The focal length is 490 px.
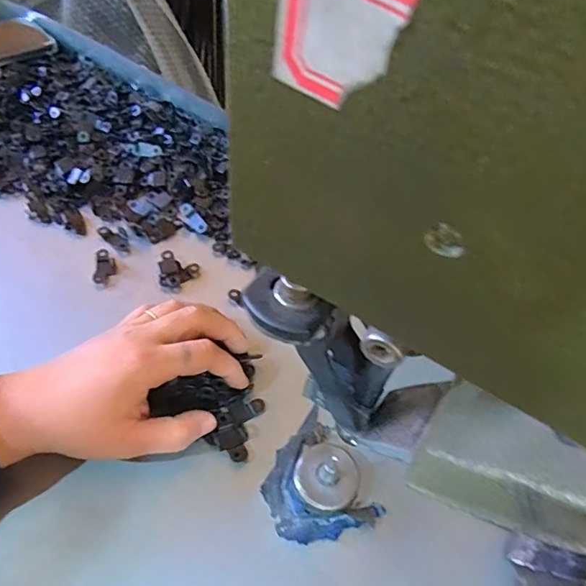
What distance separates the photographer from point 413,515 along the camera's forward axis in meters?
0.299

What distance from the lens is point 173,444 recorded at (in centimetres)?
29.3

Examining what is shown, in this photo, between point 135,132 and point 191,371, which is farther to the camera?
point 135,132

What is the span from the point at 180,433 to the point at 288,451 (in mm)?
73

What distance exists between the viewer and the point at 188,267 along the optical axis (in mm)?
402

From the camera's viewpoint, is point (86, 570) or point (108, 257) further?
point (108, 257)

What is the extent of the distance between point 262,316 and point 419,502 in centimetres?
22.5

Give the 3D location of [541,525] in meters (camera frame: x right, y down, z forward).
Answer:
(0.061, 0.057, 0.117)

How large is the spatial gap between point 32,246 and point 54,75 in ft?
0.695

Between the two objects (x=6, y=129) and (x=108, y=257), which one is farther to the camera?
(x=6, y=129)

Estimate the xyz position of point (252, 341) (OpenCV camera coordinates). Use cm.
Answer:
(-2.9, 3.6, 35.6)

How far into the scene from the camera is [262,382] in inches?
13.74

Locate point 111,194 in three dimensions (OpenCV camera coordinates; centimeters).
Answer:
(-16.2, -8.7, 44.5)

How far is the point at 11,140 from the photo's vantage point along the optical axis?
1.552 feet

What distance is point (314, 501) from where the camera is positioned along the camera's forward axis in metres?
0.284

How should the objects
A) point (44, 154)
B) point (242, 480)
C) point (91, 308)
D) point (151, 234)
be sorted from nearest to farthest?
point (242, 480) → point (91, 308) → point (151, 234) → point (44, 154)

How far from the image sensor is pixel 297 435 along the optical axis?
326 mm

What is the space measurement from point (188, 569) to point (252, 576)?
0.037 m

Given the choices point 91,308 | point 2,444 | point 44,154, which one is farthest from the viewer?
point 44,154

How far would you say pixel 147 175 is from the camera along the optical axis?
1.492 feet

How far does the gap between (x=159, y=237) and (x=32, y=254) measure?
4.02 inches

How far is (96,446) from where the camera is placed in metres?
0.280

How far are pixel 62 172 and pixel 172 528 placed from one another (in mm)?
326
